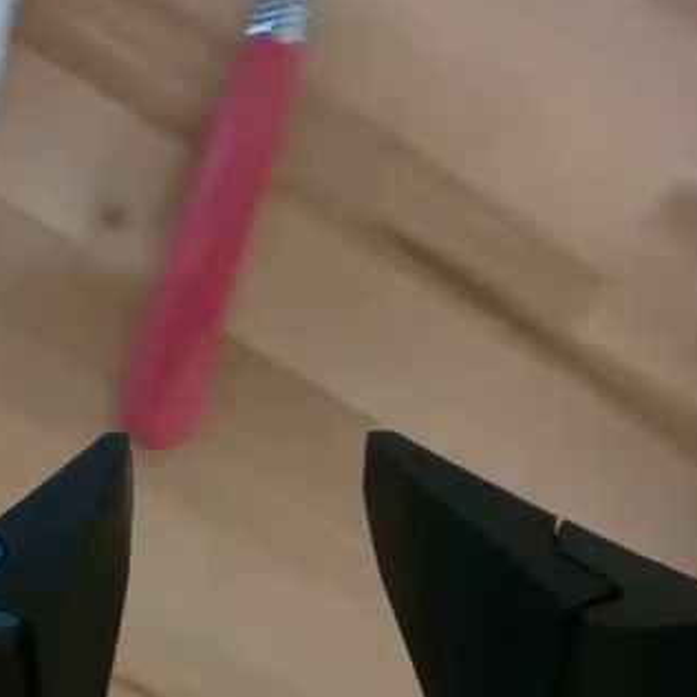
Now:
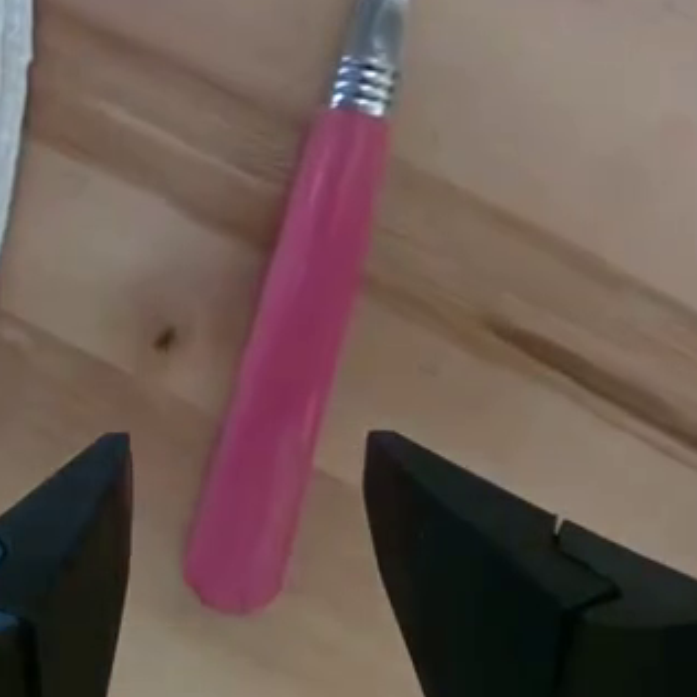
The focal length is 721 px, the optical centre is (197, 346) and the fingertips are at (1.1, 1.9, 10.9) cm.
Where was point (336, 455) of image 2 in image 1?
[246, 326]
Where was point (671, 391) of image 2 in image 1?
[506, 285]
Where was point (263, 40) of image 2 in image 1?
out of view
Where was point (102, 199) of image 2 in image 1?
[72, 100]
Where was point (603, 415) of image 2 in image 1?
[452, 304]
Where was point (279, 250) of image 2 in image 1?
[207, 161]
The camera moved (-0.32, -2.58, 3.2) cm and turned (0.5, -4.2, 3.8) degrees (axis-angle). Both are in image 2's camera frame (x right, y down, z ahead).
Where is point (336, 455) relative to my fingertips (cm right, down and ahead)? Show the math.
Match in image 1: (246, 326)
Lens distortion: small
Without the rotation = (246, 326) rotated by (-0.5, 4.2, -3.8) degrees = (298, 327)
Disparity in y = 327 - 455 = -128 px
Pixels from centre = 327 - 346 = -19 px
Depth = (focal length * move down - pixels from centre * move ahead) / disparity = (721 * (-2.58) - (-19) * 3.2) / (-128) = (-1860.18 - (-60.8)) / (-128) = -1799.38 / (-128) = 14.1 cm
Right of the camera = (x - centre x) * depth / focal length = (336 - 197) * 14.1 / 721 = 2.7 cm
Down from the camera = (y - centre y) * depth / focal length = (455 - 346) * 14.1 / 721 = 2.1 cm
From the fingertips = (right, down, depth) - fingertips = (2.7, 2.1, 14.1) - (1.1, 1.9, 10.9) = (1.6, 0.2, 3.2) cm
Between the fingers? no
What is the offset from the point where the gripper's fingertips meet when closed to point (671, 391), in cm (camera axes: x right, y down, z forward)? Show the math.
Match in image 1: (506, 285)
Lens distortion: small
Without the rotation = (506, 285) rotated by (-0.5, 4.2, -3.8) degrees = (566, 266)
Disparity in y = 266 - 391 = -125 px
Pixels from centre = 266 - 346 = -80 px
Depth = (focal length * move down - pixels from centre * move ahead) / disparity = (721 * (-2.58) - (-80) * 3.2) / (-125) = (-1860.18 - (-256)) / (-125) = -1604.18 / (-125) = 12.8 cm
Right of the camera = (x - centre x) * depth / focal length = (671 - 197) * 12.8 / 721 = 8.4 cm
Down from the camera = (y - centre y) * depth / focal length = (391 - 346) * 12.8 / 721 = 0.8 cm
From the fingertips = (right, down, depth) - fingertips = (8.4, 0.8, 12.8) - (1.1, 1.9, 10.9) = (7.3, -1.1, 1.9) cm
Between the fingers? no
